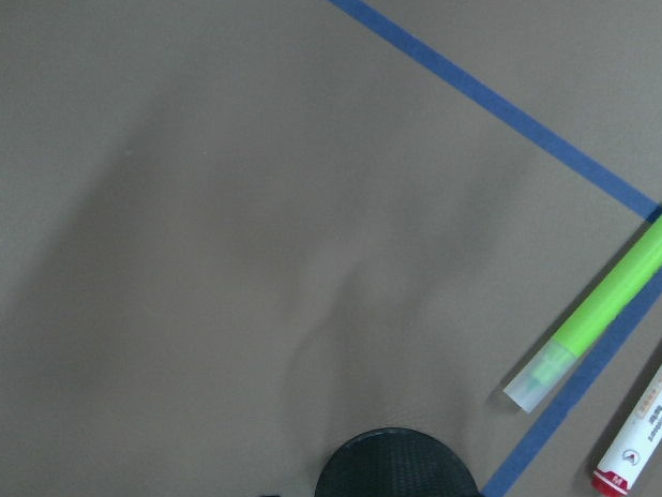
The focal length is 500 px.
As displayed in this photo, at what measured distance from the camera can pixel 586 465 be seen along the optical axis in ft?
0.79

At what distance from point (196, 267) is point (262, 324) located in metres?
0.05

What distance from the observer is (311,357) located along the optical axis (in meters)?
0.26

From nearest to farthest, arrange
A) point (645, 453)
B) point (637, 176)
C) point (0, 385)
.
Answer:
point (645, 453), point (637, 176), point (0, 385)

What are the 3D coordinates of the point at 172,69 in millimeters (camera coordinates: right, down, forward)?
(-87, -99, 276)

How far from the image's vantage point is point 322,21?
270 mm

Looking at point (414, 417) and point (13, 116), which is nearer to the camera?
point (414, 417)

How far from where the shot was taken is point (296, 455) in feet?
0.83

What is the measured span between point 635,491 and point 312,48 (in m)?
0.28

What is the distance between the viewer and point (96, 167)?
0.28m

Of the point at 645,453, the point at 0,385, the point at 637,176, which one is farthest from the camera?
the point at 0,385

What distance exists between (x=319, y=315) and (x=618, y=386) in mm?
151

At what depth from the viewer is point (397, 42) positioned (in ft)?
0.87

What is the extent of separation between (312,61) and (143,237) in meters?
0.13

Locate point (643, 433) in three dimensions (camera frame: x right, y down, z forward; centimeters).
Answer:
(14.3, 8.5, 22.6)

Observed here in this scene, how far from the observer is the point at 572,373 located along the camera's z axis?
0.24 metres

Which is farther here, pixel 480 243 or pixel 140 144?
pixel 140 144

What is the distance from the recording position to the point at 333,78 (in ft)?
0.88

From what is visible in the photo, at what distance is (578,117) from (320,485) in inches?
8.90

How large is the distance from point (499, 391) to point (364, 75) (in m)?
0.18

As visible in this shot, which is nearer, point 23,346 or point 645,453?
point 645,453

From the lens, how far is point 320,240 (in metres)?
0.26

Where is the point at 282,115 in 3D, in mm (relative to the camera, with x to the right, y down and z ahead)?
(-26, -72, 268)
